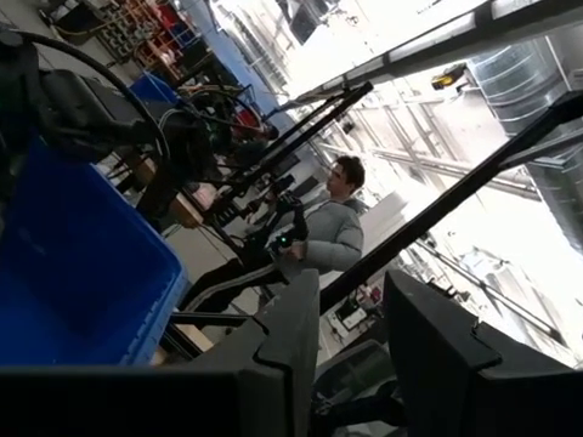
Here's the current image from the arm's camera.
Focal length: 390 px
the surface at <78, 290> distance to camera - 64.8 centimetres
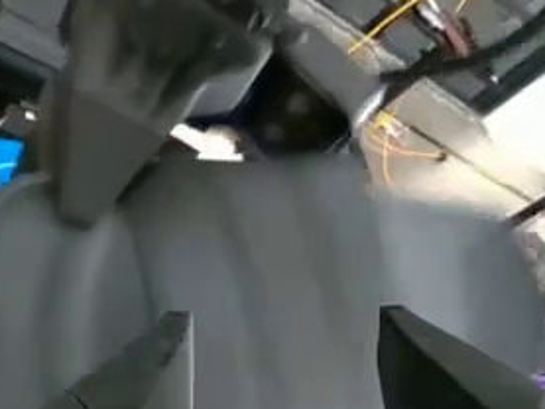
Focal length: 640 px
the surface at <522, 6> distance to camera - 480.5 centimetres
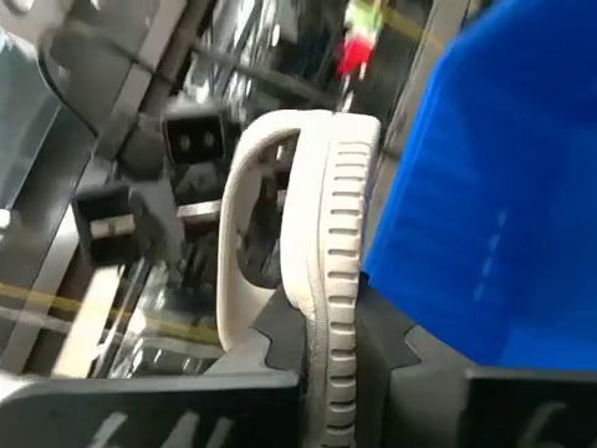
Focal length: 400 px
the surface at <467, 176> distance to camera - 50.3 centimetres
